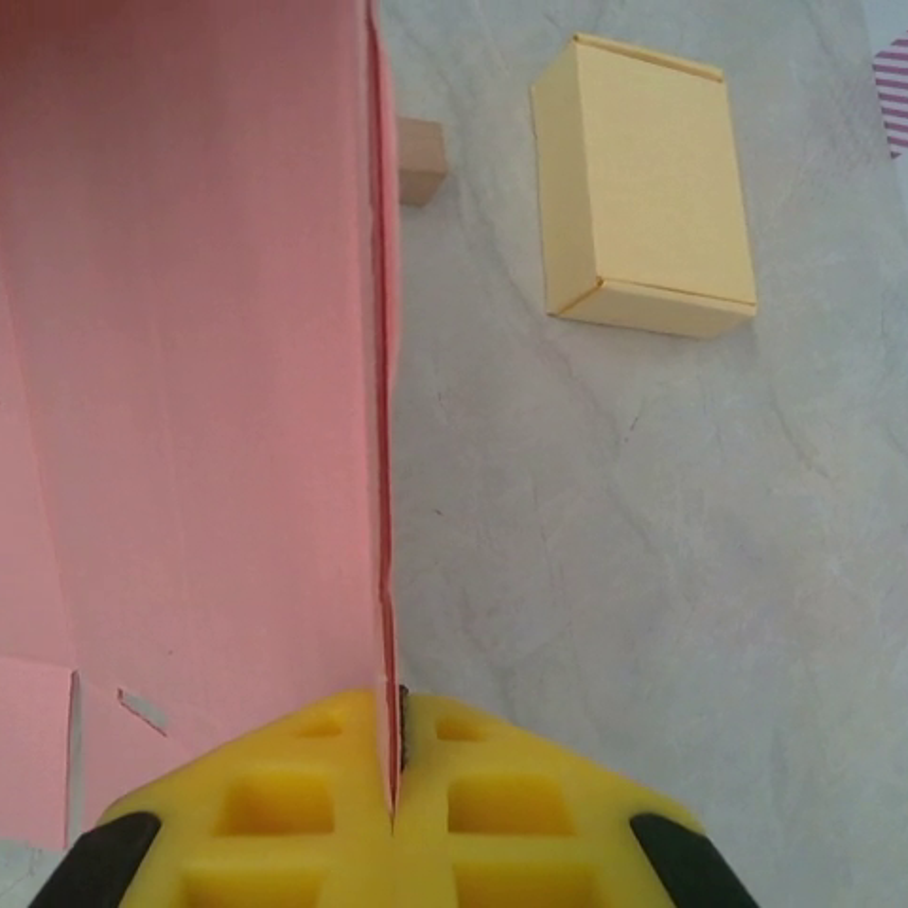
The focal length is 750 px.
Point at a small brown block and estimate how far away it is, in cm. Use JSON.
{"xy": [420, 159], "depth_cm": 36.3}
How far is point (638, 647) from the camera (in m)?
0.376
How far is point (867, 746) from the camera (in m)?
0.409
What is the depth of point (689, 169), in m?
0.406
